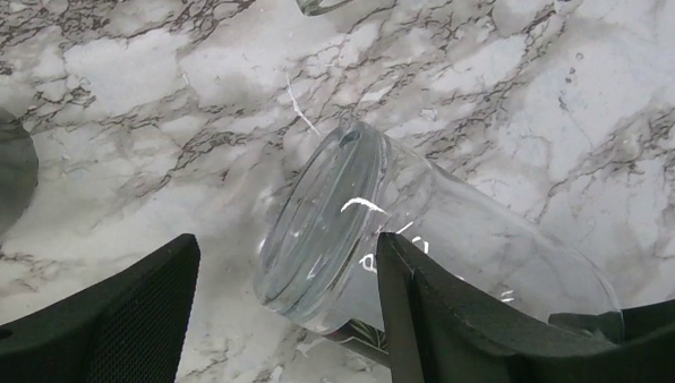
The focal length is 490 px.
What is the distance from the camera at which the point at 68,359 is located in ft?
0.214

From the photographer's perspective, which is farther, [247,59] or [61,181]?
[247,59]

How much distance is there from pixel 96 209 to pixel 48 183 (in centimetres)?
2.8

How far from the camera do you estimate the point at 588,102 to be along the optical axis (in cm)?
34.3

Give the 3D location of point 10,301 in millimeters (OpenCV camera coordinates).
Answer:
(-168, 57, 241)

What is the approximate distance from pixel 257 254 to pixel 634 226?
0.267 metres

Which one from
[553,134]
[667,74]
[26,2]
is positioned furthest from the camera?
[667,74]

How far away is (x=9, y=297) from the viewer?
241mm

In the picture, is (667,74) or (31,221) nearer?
(31,221)

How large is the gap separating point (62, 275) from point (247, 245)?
0.098 meters

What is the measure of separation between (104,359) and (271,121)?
213 millimetres

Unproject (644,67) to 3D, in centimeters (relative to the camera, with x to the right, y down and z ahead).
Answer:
(21.8, -8.8, 35.7)

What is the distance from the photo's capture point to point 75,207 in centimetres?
25.0

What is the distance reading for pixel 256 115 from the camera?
277 millimetres

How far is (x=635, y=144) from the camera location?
356 millimetres

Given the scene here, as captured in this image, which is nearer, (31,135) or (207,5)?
(31,135)

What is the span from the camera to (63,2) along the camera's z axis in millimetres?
246

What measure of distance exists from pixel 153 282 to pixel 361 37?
22.8 cm

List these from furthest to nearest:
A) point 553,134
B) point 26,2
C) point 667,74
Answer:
point 667,74 → point 553,134 → point 26,2

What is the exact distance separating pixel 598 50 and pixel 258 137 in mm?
244

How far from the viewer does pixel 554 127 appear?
335 mm

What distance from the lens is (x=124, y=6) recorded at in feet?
0.835

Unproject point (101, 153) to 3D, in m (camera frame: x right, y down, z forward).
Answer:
(-0.126, -0.020, 0.253)
